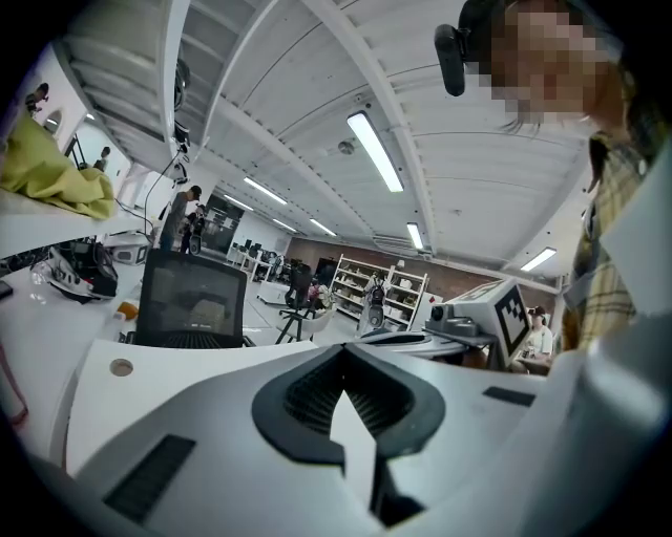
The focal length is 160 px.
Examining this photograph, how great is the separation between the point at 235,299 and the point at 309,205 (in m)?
4.040

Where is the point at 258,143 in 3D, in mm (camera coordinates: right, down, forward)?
(-1433, -2213, 2266)

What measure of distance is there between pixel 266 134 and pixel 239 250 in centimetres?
331.8

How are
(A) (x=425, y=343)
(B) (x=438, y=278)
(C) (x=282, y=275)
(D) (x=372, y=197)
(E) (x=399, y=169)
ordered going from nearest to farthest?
(A) (x=425, y=343) → (E) (x=399, y=169) → (D) (x=372, y=197) → (B) (x=438, y=278) → (C) (x=282, y=275)

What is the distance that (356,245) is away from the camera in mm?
5175

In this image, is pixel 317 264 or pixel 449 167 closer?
pixel 449 167

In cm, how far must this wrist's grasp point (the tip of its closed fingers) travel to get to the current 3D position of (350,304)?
499.2

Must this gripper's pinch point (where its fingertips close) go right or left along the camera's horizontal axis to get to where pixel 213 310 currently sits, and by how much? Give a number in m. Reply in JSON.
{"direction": "left", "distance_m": 0.597}

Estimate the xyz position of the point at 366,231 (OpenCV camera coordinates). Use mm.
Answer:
(822, -1003, 4509)

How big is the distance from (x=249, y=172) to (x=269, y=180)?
572mm

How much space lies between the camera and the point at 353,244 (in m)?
5.226

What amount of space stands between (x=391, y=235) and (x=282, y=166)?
3.340 meters

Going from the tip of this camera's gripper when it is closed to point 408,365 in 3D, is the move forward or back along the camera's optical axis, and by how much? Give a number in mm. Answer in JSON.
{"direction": "back", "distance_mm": 44}

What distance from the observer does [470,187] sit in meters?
1.704

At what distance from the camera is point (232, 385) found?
0.164ft

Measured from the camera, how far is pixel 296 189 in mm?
3616

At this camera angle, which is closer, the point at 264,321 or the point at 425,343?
the point at 425,343

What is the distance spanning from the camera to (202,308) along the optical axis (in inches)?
22.82

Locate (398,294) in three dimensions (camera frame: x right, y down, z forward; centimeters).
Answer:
(166.0, 79.1, 422.2)

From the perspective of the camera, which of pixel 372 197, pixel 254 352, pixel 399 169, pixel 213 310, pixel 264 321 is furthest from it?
pixel 372 197

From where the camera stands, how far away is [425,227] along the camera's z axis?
3.101 metres

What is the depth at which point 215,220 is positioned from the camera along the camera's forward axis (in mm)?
4161

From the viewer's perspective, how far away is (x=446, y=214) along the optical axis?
253.3cm

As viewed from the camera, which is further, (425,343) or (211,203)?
(211,203)

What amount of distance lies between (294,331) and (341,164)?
2.590 meters

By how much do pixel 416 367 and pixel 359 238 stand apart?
17.007 ft

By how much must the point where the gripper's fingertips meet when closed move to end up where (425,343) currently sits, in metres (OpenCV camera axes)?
(0.073, 0.019, 0.018)
